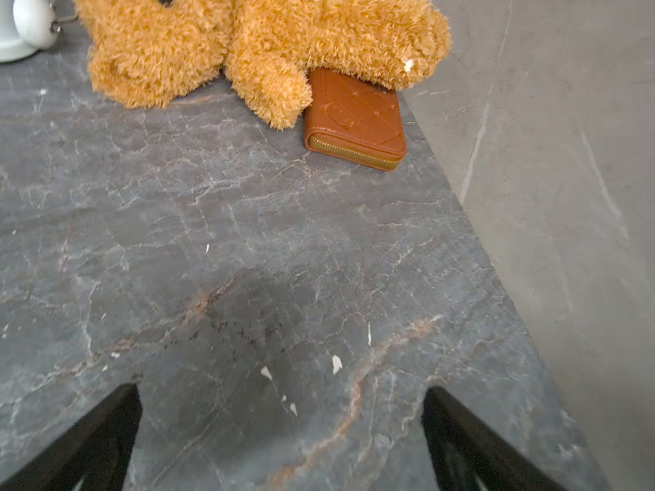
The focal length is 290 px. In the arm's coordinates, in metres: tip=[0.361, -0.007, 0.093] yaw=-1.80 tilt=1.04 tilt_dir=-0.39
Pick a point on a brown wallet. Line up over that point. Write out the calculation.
Brown wallet: at (357, 118)
Where the gripper would land: (247, 410)
Error right in the picture ≈ 0.085 m
Error up in the picture ≈ 0.229 m
Picture right, in the arm's axes = (cos(yaw), sin(yaw)) = (cos(-1.80), sin(-1.80)) = (-0.227, -0.974)
Picture up, in the arm's axes = (-sin(yaw), cos(yaw)) = (0.974, -0.227)
Move = error right · picture right + error up · picture up = 0.085 · (-0.227, -0.974) + 0.229 · (0.974, -0.227) = (0.204, -0.135) m
Target = tip + move = (0.361, -0.007) + (0.204, -0.135) = (0.565, -0.142) m
Length of the move = √(0.204² + (-0.135)²) = 0.245 m
Lined up before the move (within 0.02 m)? 0.245 ≥ 0.02, so no
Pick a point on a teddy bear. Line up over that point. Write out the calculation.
Teddy bear: at (245, 34)
Where the gripper would land: (247, 410)
Error right in the picture ≈ -0.030 m
Error up in the picture ≈ 0.260 m
Picture right, in the arm's axes = (cos(yaw), sin(yaw)) = (cos(-1.80), sin(-1.80)) = (-0.227, -0.974)
Picture up, in the arm's axes = (-sin(yaw), cos(yaw)) = (0.974, -0.227)
Move = error right · picture right + error up · picture up = -0.030 · (-0.227, -0.974) + 0.260 · (0.974, -0.227) = (0.260, -0.030) m
Target = tip + move = (0.361, -0.007) + (0.260, -0.030) = (0.621, -0.037) m
Length of the move = √(0.260² + (-0.030)²) = 0.262 m
Lined up before the move (within 0.02 m)? 0.262 ≥ 0.02, so no
